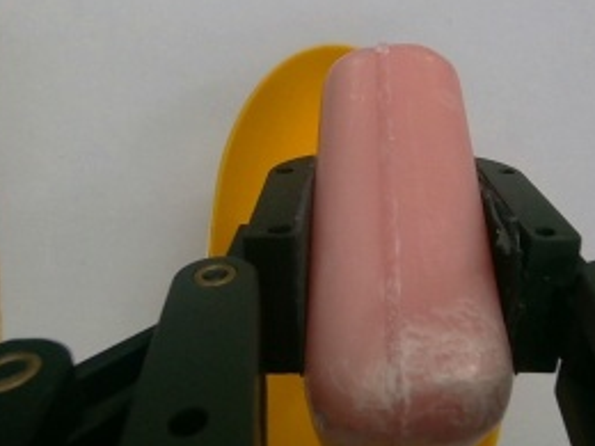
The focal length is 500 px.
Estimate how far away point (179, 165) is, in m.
0.188
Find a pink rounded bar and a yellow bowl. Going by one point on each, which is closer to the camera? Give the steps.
Pink rounded bar: pixel (403, 376), depth ≈ 7.3 cm
Yellow bowl: pixel (275, 124), depth ≈ 14.7 cm
Compare the depths: 7.3 < 14.7
Closer to the camera: pink rounded bar
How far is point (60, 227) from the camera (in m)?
0.176
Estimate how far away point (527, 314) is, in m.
0.082
